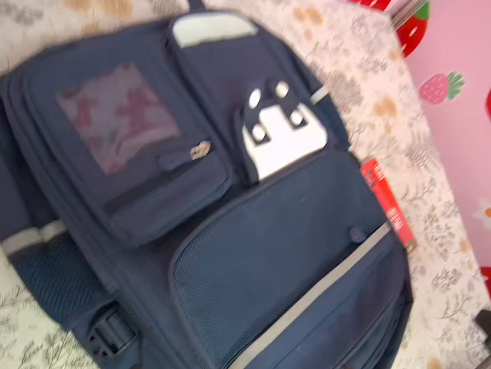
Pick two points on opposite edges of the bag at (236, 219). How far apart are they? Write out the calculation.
Real size ≈ 31.4 cm
Endpoints: (68, 329), (348, 146)
Apparent size = √((348 − 68)² + (329 − 146)²) = 334 px
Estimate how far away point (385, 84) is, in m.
0.581
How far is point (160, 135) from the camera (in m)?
0.258
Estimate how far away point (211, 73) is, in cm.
28.9
